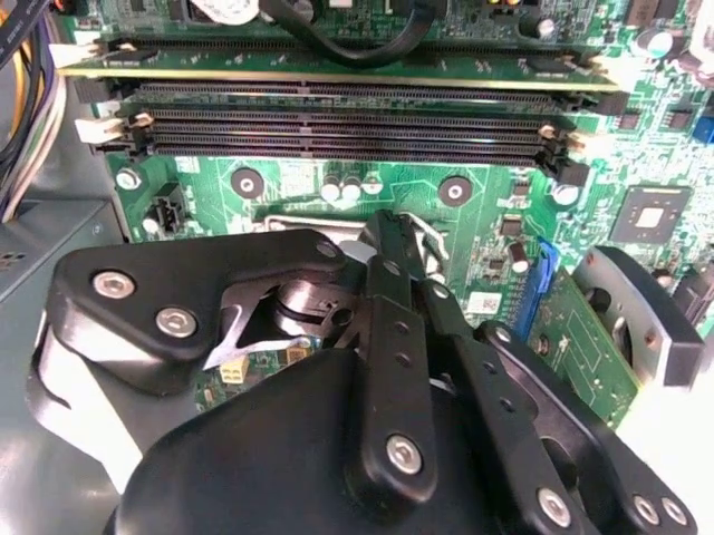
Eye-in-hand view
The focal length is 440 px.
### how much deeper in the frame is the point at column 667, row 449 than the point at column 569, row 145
It's 9.8 cm farther away.

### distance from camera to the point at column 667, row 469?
It's about 22.9 cm away.

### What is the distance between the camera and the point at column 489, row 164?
That's 14.5 cm.

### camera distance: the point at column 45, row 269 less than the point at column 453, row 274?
Yes.

